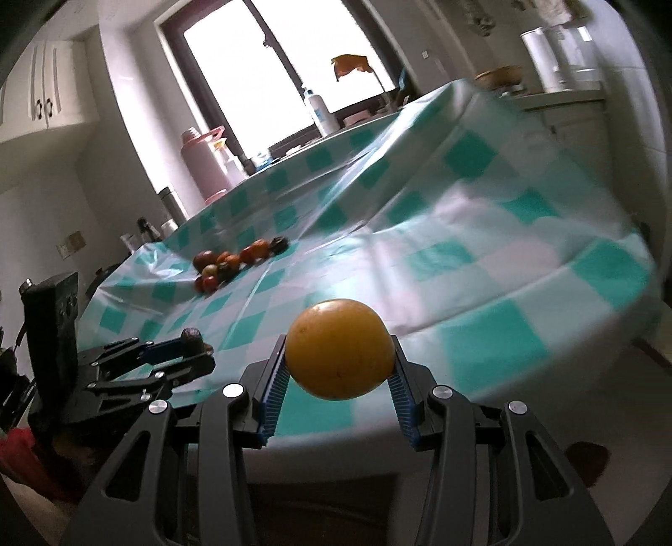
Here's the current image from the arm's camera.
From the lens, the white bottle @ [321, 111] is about 99.9 cm away.
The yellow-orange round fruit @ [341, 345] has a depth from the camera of 9.1 cm.
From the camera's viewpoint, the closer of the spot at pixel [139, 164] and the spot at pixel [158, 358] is the spot at pixel [158, 358].
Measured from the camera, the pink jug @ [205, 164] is 76.5 cm away.
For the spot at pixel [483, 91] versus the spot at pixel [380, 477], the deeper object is the spot at pixel [483, 91].
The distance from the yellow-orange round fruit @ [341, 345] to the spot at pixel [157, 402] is 7.0 cm.
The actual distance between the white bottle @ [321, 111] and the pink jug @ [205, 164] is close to 58.2 cm.
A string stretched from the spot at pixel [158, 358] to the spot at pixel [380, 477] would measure 20.6 cm.
